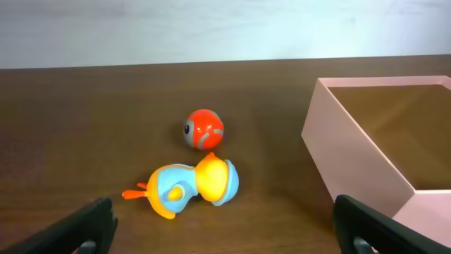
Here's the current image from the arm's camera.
[request] will need to grip the red ball, how wide is it
Round it. Spell it out.
[reply] Five centimetres.
[request] Work out how far the orange-and-blue duck toy at (188, 187) is from the red ball at (204, 130). Round it. Spell it out.
[reply] Nine centimetres.
[request] So how far away from us is the red ball in this picture? Round it. Spell it out.
[reply] Thirty-one centimetres.
[request] What is the depth value of the orange-and-blue duck toy? Round it. Spell it out.
[reply] Twenty-four centimetres.
